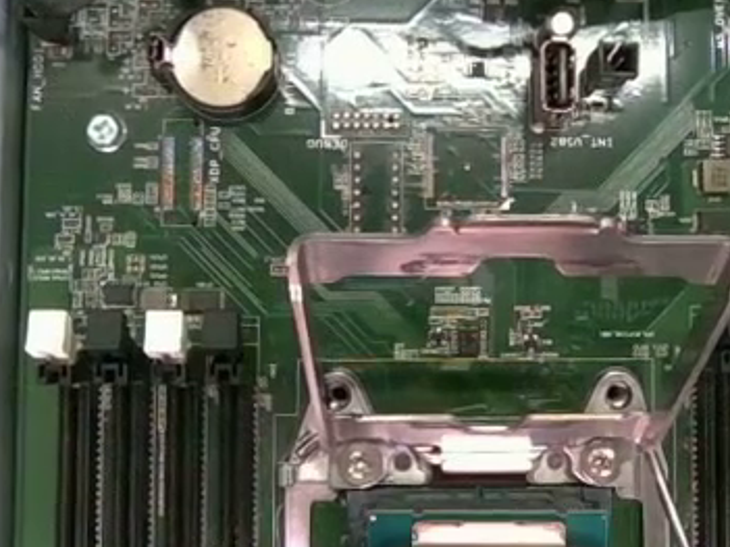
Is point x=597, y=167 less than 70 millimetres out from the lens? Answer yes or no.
no
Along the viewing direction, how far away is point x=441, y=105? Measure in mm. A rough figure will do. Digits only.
168
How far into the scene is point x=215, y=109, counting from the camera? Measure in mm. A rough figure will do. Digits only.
165
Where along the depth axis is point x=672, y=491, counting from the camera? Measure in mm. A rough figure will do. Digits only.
159
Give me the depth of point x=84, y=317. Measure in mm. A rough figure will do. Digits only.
161
